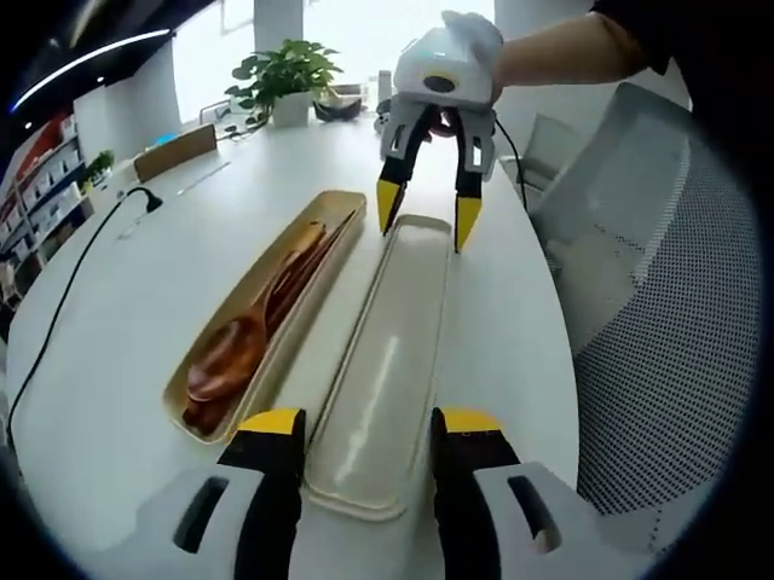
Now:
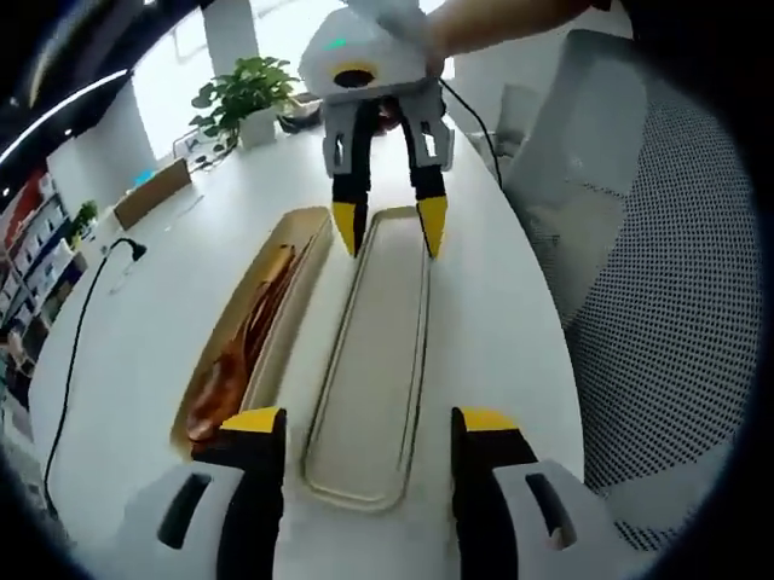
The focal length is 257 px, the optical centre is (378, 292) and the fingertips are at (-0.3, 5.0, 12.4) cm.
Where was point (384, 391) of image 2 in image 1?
[400, 388]
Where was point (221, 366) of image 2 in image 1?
[239, 326]
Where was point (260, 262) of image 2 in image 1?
[289, 235]
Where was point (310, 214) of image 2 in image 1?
[344, 198]
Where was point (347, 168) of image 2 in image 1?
[401, 154]
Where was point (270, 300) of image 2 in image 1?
[295, 273]
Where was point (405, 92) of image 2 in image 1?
[473, 109]
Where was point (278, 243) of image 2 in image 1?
[309, 219]
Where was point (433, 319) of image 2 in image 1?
[449, 316]
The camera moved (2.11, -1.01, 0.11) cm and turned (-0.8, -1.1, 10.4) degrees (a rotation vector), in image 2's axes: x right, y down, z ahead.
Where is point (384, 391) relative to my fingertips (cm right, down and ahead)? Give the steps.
In image 1: (400, 388)
Lens distortion: small
With the camera's turn undone = (400, 388) rotated by (0.8, 1.1, -10.4) degrees = (421, 378)
Disparity in x = 421 − 384 = 37 px
Pixels from centre = 421 − 378 = 43 px
Depth = (focal length × move right − pixels from centre × move ahead) ÷ disparity = (257 × 2.11 − 43 × 0.11) ÷ 37 = (542.27 − 4.73) ÷ 37 = 537.54 ÷ 37 = 14.5 cm
Right of the camera ≈ 0.4 cm
Down from the camera ≈ 5.9 cm
Offset = (right, down, depth) − fingertips = (0.4, 5.9, 14.5) − (-0.3, 5.0, 12.4) = (0.7, 0.9, 2.1) cm
Is that point where the fingertips would close? no
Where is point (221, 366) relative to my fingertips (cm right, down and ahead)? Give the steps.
In image 1: (239, 326)
Lens distortion: too large to triangulate
Estimated depth ≈ 13.0 cm
Right of the camera ≈ -9.5 cm
Down from the camera ≈ 4.5 cm
Offset = (right, down, depth) − fingertips = (-9.5, 4.5, 13.0) − (-0.3, 5.0, 12.4) = (-9.2, -0.5, 0.6) cm
Is that point where the fingertips would close? no
